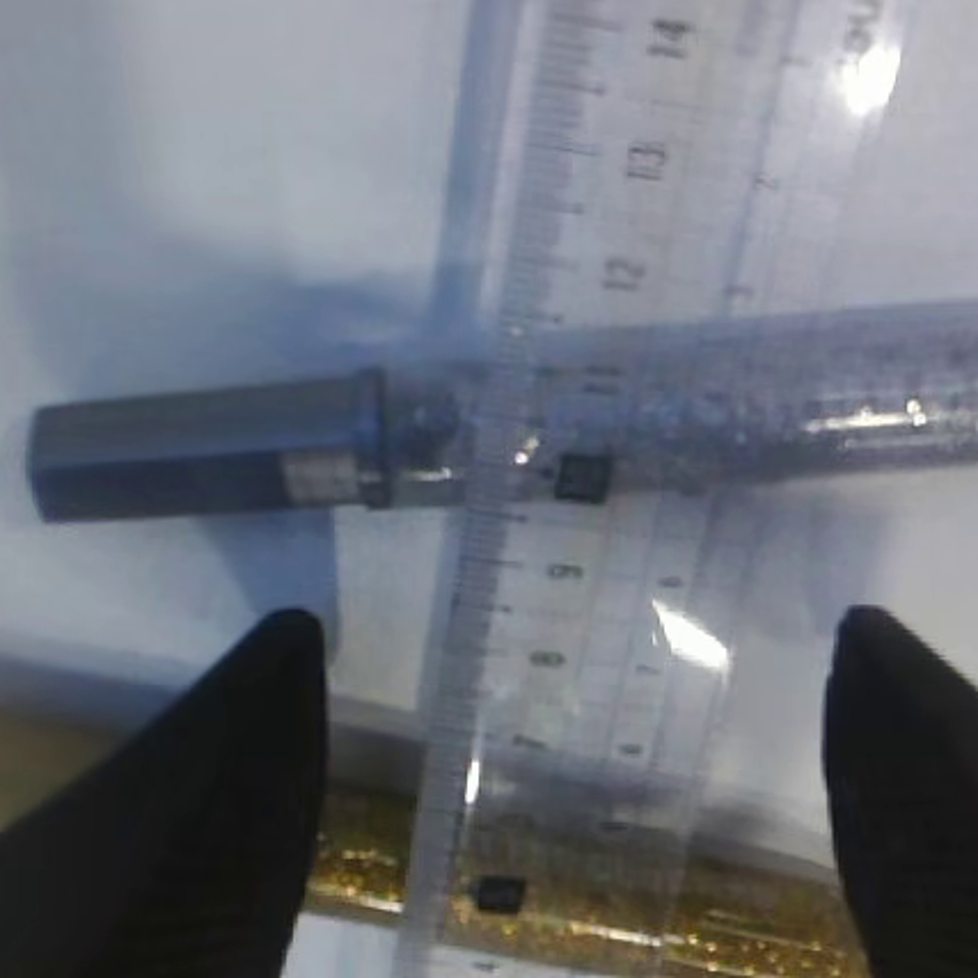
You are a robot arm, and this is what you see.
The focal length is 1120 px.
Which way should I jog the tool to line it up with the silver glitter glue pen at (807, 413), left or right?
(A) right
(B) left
(A) right
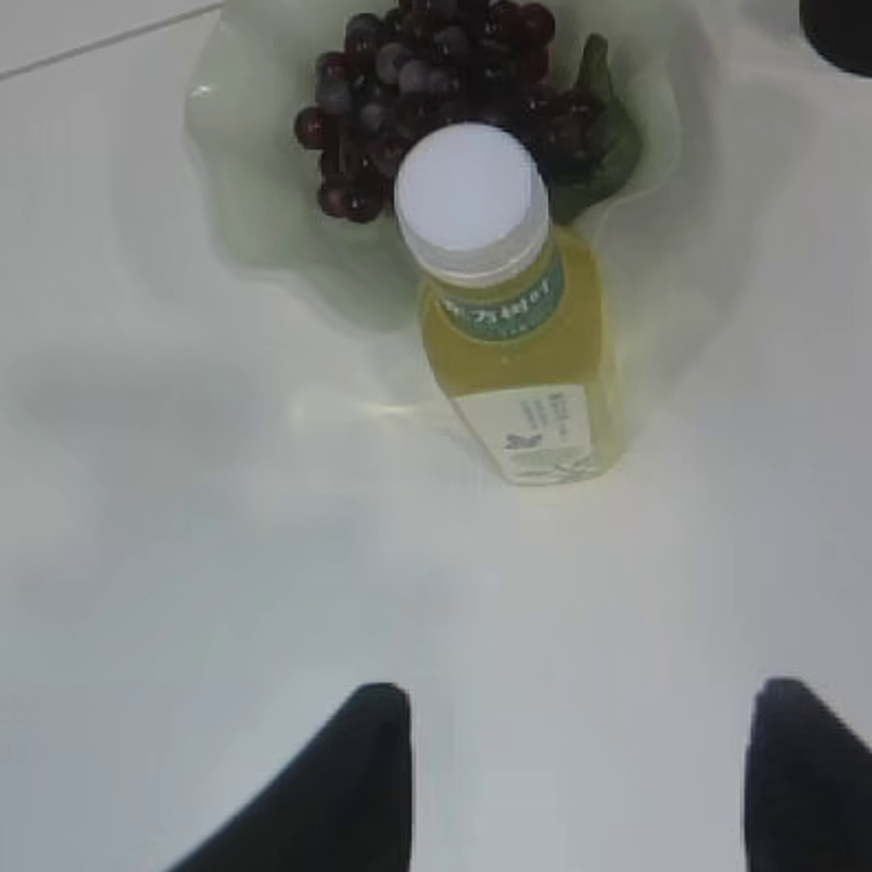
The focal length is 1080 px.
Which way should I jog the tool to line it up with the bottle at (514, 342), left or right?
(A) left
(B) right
(A) left
